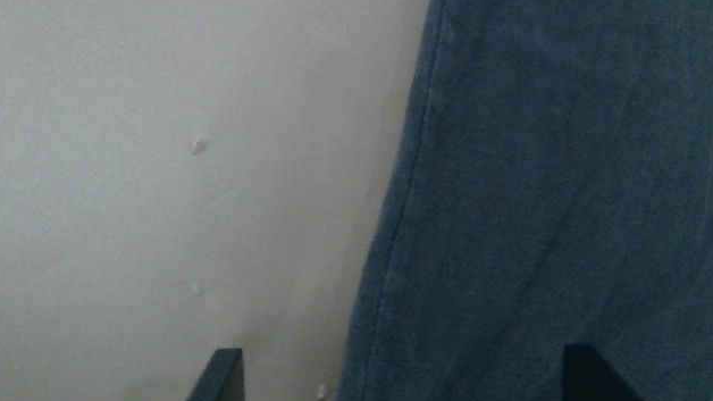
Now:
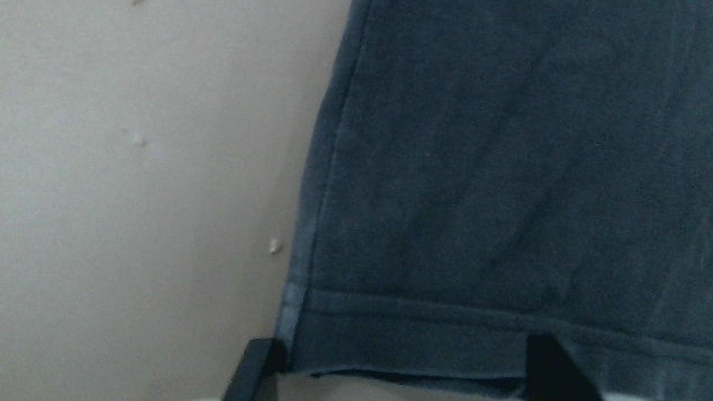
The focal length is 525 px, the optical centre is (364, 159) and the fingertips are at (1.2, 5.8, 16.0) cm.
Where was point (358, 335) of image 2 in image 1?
out of view
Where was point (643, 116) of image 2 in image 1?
[682, 240]
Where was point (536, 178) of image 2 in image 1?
[578, 313]
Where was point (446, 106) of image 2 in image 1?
[491, 242]
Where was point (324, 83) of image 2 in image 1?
[373, 225]
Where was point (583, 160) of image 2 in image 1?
[623, 291]
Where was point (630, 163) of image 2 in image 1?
[670, 290]
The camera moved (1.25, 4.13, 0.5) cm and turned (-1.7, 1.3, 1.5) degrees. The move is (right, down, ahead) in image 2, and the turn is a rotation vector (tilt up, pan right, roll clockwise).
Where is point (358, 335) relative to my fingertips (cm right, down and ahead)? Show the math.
Match in image 1: out of view, so can't triangulate
Depth by eye ≈ 16.0 cm
Right of the camera = (x - centre x) * depth / focal length = (358 - 364) * 16.0 / 525 = -0.2 cm
Down from the camera = (y - centre y) * depth / focal length = (335 - 159) * 16.0 / 525 = 5.4 cm
Offset = (right, down, depth) - fingertips = (-0.2, 5.4, 16.0) - (1.2, 5.8, 16.0) = (-1.4, -0.4, 0.0) cm
Between the fingers? yes
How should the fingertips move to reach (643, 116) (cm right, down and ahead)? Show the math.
Match in image 1: (682, 240)
Lens distortion: small
Without the rotation = (682, 240) rotated by (1.7, -1.3, -1.5) degrees = (667, 215)
Shift in y = 215 - 116 = 99 px
Pixels from centre = 215 - 159 = 56 px
Depth = (focal length * move down - pixels from centre * move ahead) / shift = (525 * 4.13 - 56 * 0.5) / 99 = (2168.25 - 28) / 99 = 2140.25 / 99 = 21.6 cm
Right of the camera = (x - centre x) * depth / focal length = (643 - 364) * 21.6 / 525 = 11.5 cm
Down from the camera = (y - centre y) * depth / focal length = (116 - 159) * 21.6 / 525 = -1.8 cm
Offset = (right, down, depth) - fingertips = (11.5, -1.8, 21.6) - (1.2, 5.8, 16.0) = (10.3, -7.6, 5.6) cm
Between the fingers? no
